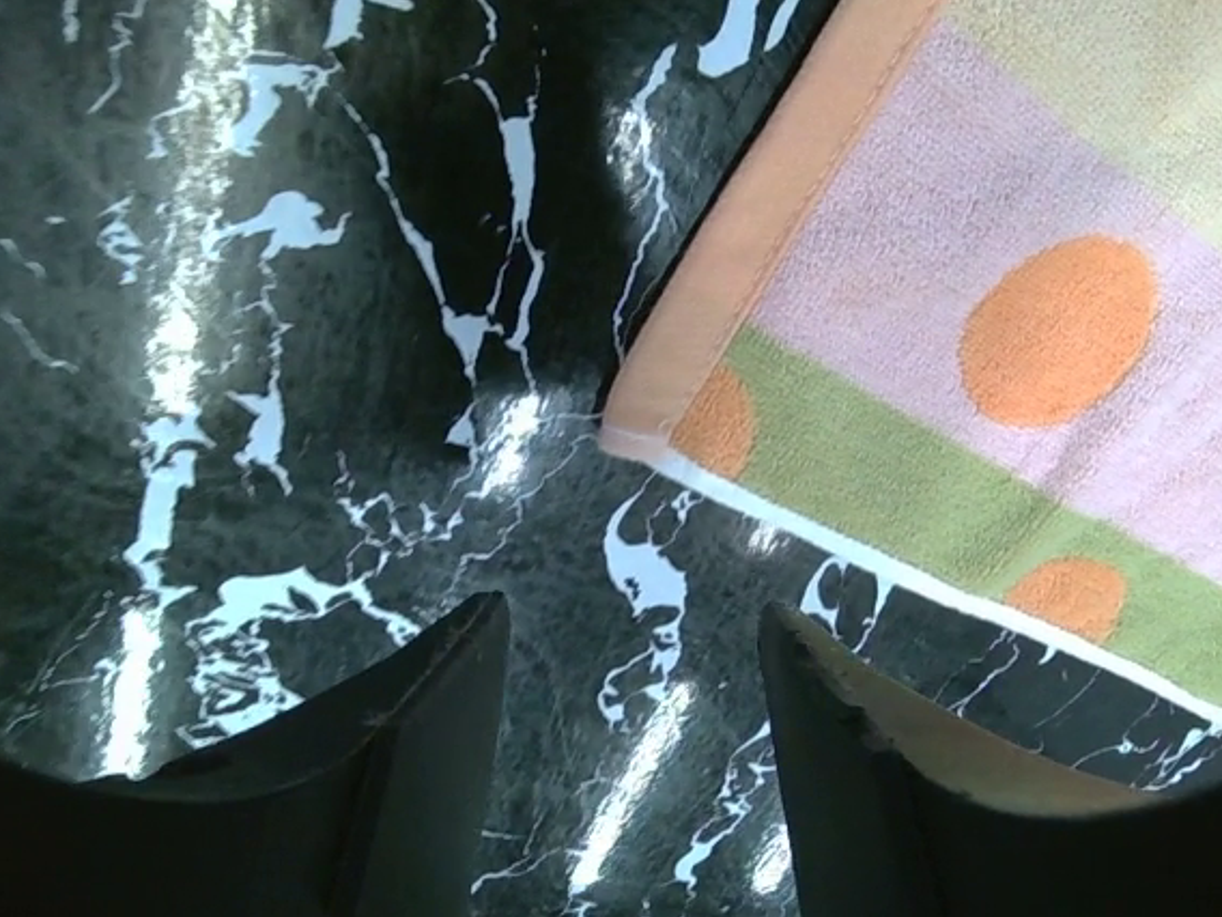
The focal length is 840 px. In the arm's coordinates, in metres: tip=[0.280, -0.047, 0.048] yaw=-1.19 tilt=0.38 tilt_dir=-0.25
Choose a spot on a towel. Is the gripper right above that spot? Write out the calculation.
Towel: at (988, 330)
Where the gripper would land: (594, 509)
Error right in the image ≈ 0.084 m
Error up in the image ≈ 0.037 m
Image right, in the arm's axes = (cos(yaw), sin(yaw)) = (cos(-1.19), sin(-1.19)) = (0.372, -0.928)
Image up, in the arm's axes = (-sin(yaw), cos(yaw)) = (0.928, 0.372)
Move = error right × image right + error up × image up = 0.084 × (0.372, -0.928) + 0.037 × (0.928, 0.372) = (0.066, -0.064) m
Target = tip + move = (0.280, -0.047) + (0.066, -0.064) = (0.346, -0.111) m
Length of the move = √(0.066² + (-0.064)²) = 0.092 m
Lined up (within 0.02 m)? 0.092 ≥ 0.02, so no
